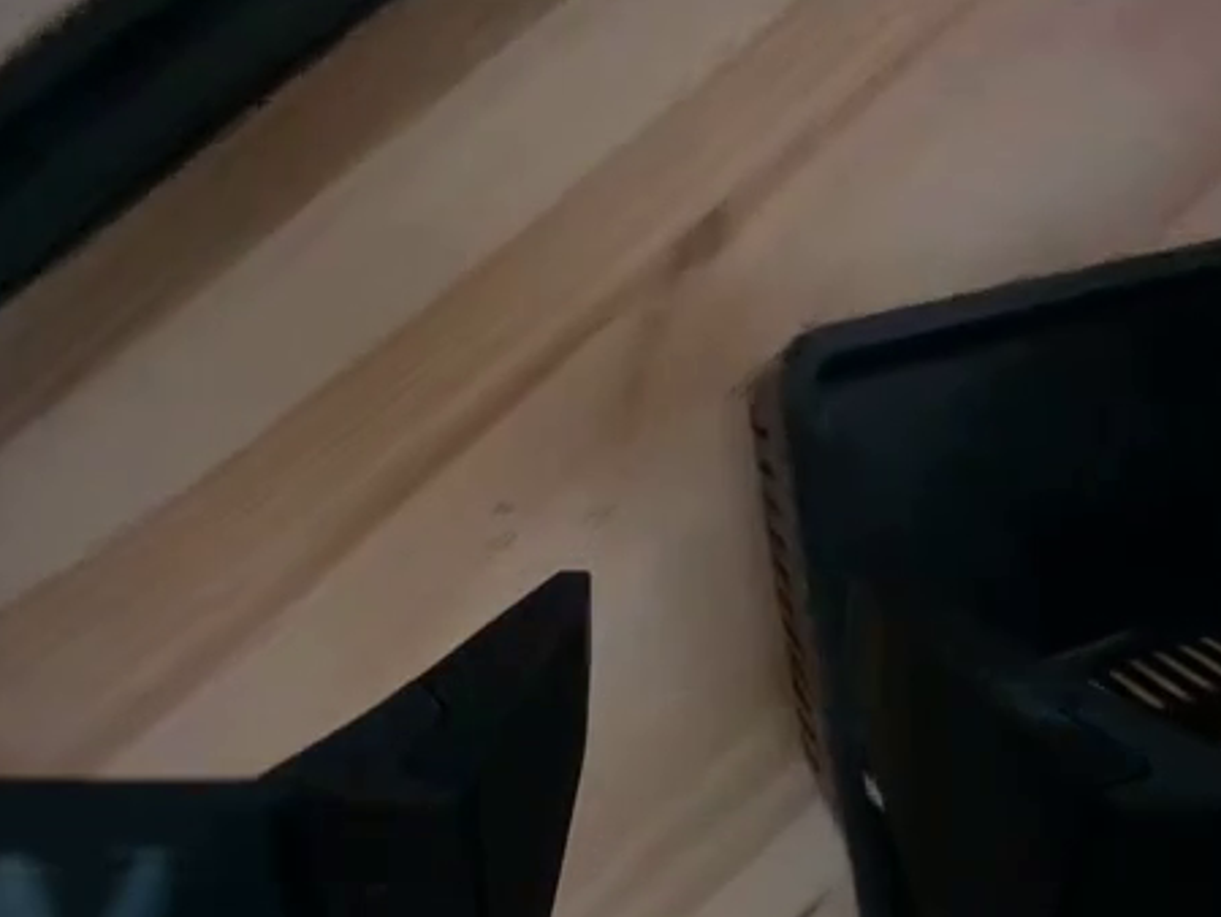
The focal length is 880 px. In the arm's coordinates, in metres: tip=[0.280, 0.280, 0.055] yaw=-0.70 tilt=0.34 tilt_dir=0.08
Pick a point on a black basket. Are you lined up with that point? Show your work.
Black basket: pixel (1140, 476)
Going straight down, the gripper lands at: (632, 531)
Gap right in the picture ≈ 0.113 m
Gap up in the picture ≈ 0.007 m
Picture right, in the arm's axes = (cos(yaw), sin(yaw)) = (cos(-0.70), sin(-0.70)) = (0.765, -0.644)
Picture up, in the arm's axes = (-sin(yaw), cos(yaw)) = (0.644, 0.765)
Move = gap right · picture right + gap up · picture up = 0.113 · (0.765, -0.644) + 0.007 · (0.644, 0.765) = (0.091, -0.067) m
Goal = tip + move = (0.280, 0.280) + (0.091, -0.067) = (0.371, 0.213) m
Length of the move = √(0.091² + (-0.067)²) = 0.113 m
Lined up (within 0.02 m)? 0.113 ≥ 0.02, so no
